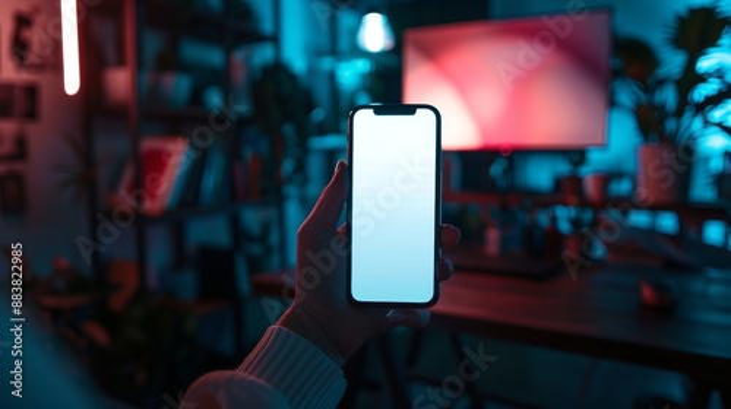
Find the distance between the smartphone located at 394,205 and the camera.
50.8 centimeters
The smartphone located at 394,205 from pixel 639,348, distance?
22.6 centimeters
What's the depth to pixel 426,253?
50.5 centimeters
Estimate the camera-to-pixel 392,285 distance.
50.0 centimeters
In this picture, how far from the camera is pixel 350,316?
48.1 centimeters
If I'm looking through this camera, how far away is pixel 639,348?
54.5 centimeters
